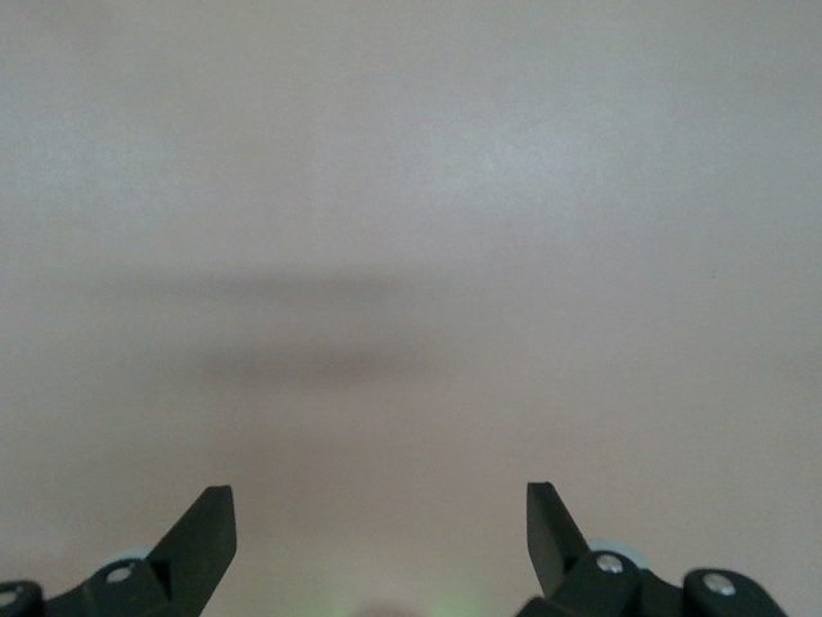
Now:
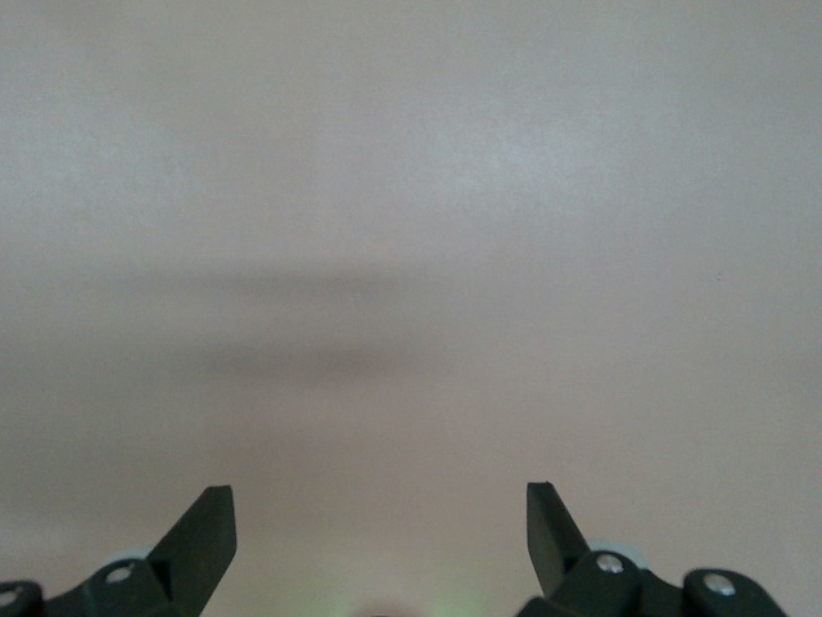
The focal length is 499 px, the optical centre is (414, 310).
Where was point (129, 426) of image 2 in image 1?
[126, 429]
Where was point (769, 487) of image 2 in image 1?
[768, 485]
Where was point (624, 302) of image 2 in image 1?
[619, 301]
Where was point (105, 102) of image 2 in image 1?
[101, 107]
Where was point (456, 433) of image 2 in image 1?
[453, 434]
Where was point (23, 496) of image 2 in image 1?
[22, 501]
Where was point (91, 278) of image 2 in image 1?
[88, 282]
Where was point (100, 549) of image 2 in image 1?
[99, 553]
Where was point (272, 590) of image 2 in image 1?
[271, 593]
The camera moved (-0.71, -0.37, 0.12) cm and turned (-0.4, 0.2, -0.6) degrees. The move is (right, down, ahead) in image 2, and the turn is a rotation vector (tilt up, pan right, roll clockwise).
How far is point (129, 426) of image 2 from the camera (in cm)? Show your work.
In image 1: (126, 429)
Lens distortion: small
With the camera's turn undone = (126, 429) rotated by (0.4, -0.2, 0.6) degrees = (123, 423)
Shift in x = 123 - 129 = -6 px, too small to triangulate
Estimated depth ~ 64.1 cm
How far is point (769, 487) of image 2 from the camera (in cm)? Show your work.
In image 1: (768, 485)
Lens distortion: small
With the camera's turn undone = (768, 485) rotated by (0.4, -0.2, 0.6) degrees = (763, 484)
Shift in x = 763 - 769 = -6 px, too small to triangulate
Estimated depth ~ 62.5 cm
